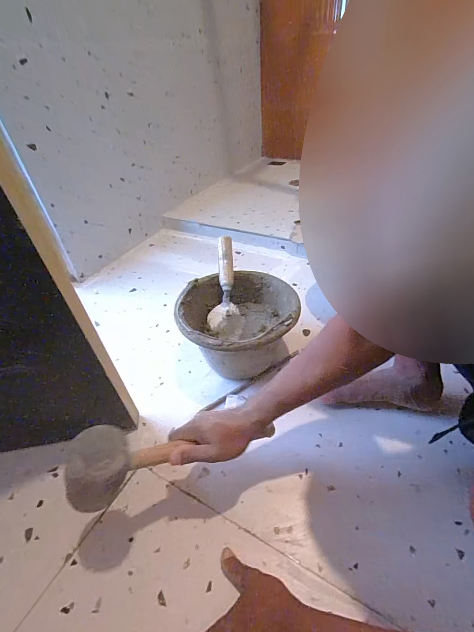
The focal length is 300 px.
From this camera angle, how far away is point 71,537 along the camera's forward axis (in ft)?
1.525

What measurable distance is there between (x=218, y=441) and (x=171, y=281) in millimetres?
670

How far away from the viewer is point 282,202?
1.288 m

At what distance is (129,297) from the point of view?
93.7cm

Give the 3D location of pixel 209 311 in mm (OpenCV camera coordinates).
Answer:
(-64, -11, 705)

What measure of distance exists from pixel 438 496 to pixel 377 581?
0.538 feet

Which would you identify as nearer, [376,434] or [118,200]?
[376,434]

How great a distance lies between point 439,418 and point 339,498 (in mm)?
246

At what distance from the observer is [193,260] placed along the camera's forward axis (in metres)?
1.070

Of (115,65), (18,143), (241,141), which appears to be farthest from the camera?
(241,141)

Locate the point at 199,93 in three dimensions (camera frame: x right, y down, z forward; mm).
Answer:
(-145, -864, 1168)

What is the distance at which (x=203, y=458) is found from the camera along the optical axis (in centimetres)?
40.2

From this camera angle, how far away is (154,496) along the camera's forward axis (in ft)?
1.646

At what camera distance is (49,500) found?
1.663 ft

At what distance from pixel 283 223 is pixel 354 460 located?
2.756 feet

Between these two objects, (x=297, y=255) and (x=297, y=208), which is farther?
(x=297, y=208)

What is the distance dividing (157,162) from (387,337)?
1.112 m

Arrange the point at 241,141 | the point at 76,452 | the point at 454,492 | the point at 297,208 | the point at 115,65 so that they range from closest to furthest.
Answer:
the point at 454,492 → the point at 76,452 → the point at 115,65 → the point at 297,208 → the point at 241,141

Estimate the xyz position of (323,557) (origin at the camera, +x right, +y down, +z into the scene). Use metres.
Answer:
(0.124, 0.346, 0.430)

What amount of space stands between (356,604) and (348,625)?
0.096 meters

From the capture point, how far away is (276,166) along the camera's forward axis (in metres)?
1.697

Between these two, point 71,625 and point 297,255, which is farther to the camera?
point 297,255

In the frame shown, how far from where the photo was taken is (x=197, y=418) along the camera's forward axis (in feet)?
1.418
